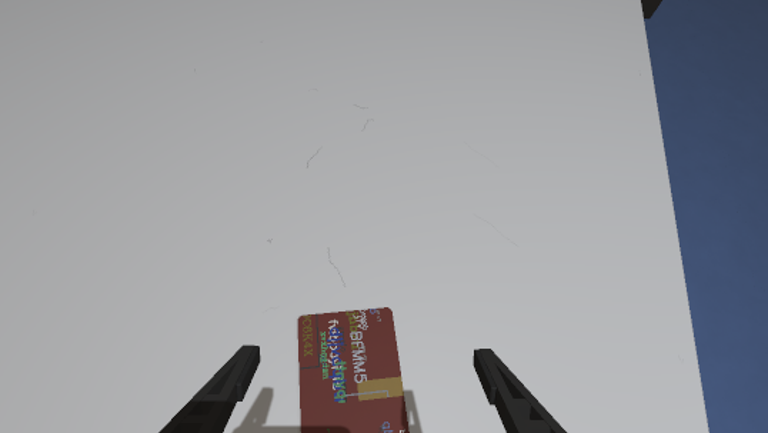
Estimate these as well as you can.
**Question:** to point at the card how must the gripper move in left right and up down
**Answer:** 0.3 inches left and 3.1 inches down

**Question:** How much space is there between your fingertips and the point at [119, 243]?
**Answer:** ~8.1 inches

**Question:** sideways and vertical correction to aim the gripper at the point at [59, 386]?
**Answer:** 6.2 inches left and 2.7 inches down

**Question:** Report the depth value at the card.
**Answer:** ~8.6 inches

